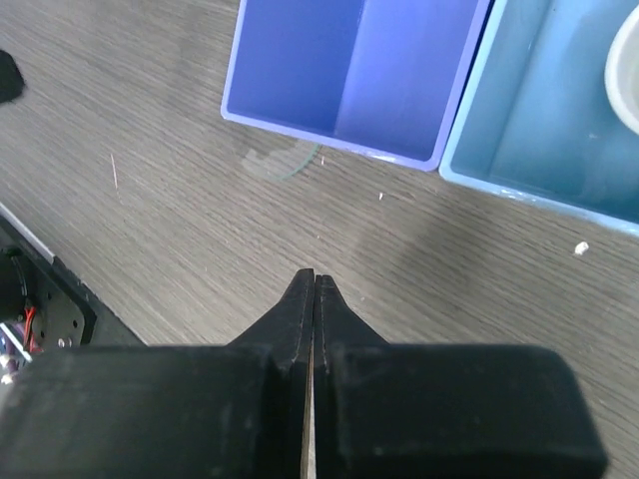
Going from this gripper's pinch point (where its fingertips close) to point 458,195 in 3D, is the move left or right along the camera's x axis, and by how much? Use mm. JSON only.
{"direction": "right", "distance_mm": 60}

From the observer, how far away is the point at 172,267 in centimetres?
25.4

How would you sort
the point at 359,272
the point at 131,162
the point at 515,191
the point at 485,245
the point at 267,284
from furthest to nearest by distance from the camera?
the point at 131,162
the point at 267,284
the point at 359,272
the point at 485,245
the point at 515,191

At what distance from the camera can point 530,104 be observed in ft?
0.47

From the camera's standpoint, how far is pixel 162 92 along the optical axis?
0.795 ft

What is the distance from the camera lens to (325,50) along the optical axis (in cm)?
15.2

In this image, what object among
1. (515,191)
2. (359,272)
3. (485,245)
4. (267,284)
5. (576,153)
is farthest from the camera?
(267,284)

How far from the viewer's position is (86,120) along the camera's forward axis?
0.936 feet

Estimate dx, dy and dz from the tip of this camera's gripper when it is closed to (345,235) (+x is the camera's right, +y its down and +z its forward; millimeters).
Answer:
(15, -20, 40)

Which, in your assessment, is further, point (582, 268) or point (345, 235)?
point (345, 235)

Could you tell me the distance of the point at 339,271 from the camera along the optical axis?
193mm

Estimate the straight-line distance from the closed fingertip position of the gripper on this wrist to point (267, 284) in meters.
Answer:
0.07

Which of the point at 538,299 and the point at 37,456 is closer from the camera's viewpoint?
the point at 37,456

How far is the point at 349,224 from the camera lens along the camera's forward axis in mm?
187

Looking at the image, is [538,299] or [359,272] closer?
[538,299]

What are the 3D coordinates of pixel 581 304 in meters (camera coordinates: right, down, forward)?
(0.097, 0.024, 0.143)

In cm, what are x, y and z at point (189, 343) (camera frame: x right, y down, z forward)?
(-8.6, 6.8, 25.4)

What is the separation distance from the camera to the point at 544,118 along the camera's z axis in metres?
0.14

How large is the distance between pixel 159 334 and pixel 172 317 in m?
0.02

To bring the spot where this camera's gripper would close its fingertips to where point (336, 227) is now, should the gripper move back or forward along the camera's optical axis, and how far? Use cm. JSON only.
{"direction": "forward", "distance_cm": 4.2}

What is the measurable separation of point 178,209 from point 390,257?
0.465ft

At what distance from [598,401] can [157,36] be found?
29.2cm

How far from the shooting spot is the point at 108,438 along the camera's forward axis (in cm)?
3.0

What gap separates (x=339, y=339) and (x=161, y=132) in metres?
0.21

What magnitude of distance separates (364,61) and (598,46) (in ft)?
0.28

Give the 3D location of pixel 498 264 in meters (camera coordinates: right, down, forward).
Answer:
(0.071, 0.010, 0.156)

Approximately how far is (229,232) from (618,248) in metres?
0.18
